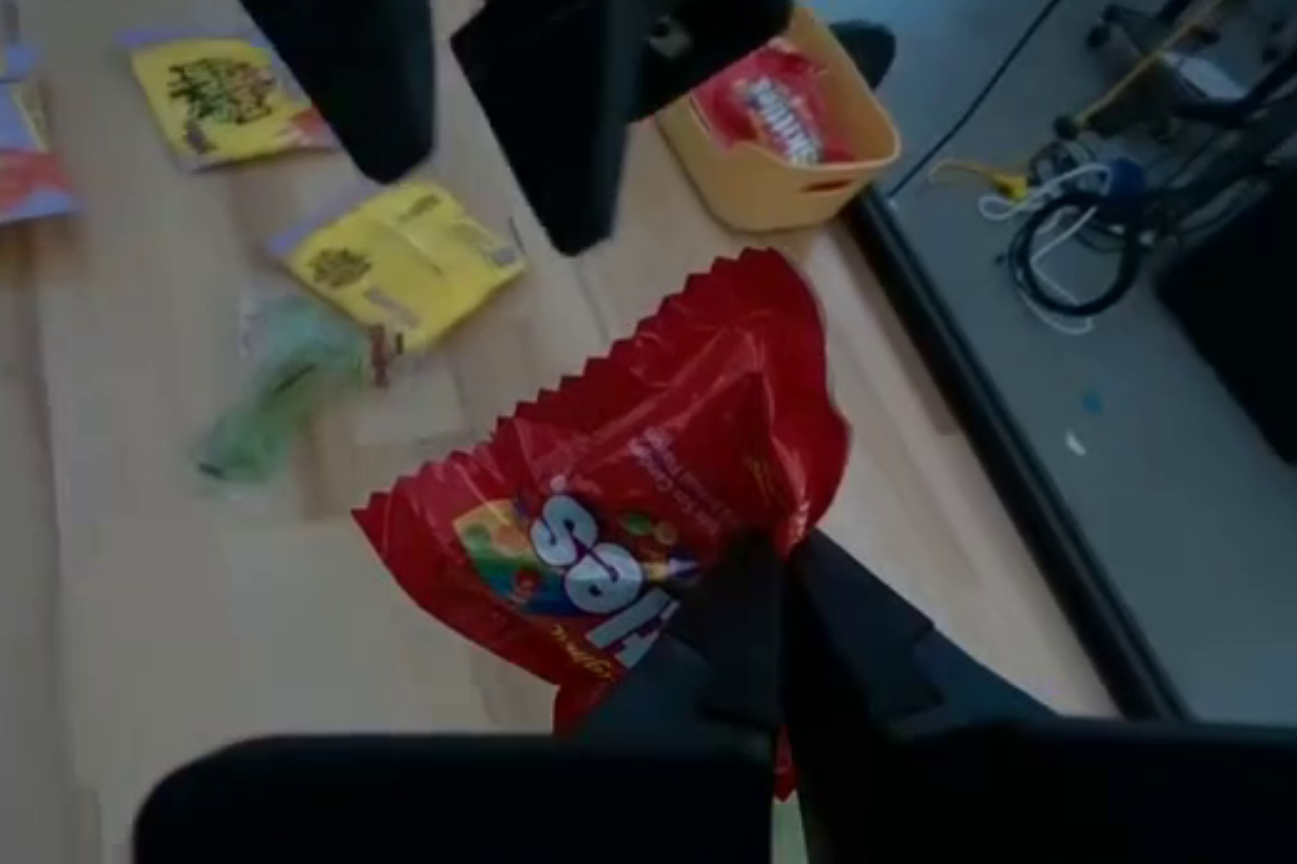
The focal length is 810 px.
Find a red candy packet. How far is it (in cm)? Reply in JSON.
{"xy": [551, 536], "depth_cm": 10.9}
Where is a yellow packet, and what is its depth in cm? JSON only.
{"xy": [235, 113], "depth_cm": 34.9}
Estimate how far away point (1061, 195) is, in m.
2.189
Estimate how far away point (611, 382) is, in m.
0.114
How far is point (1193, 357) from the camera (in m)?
2.141
